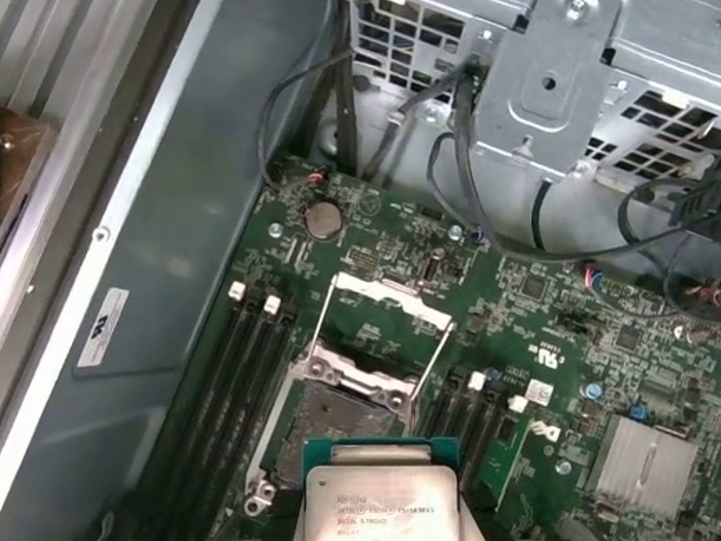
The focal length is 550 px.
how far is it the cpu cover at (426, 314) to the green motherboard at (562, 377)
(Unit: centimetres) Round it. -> 8cm.
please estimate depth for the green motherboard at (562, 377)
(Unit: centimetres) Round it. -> 30cm.
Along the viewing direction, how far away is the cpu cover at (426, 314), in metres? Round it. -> 0.30m.
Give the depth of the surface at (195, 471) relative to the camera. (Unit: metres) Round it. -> 0.29m.
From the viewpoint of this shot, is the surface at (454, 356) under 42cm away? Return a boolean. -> True
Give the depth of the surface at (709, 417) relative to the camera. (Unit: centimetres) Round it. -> 30cm.
